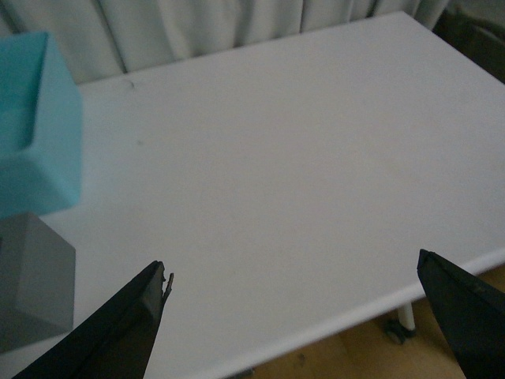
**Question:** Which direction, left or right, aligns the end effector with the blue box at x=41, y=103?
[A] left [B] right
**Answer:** A

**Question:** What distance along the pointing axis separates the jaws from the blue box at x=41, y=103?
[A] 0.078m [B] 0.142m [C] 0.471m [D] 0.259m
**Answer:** D

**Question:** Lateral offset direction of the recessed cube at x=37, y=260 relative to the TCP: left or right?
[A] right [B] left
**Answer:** B

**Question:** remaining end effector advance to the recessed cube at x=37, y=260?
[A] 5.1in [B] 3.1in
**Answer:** A

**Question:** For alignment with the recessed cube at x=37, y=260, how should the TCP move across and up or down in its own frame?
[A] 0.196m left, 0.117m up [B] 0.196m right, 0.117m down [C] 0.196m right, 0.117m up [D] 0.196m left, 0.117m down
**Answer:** D

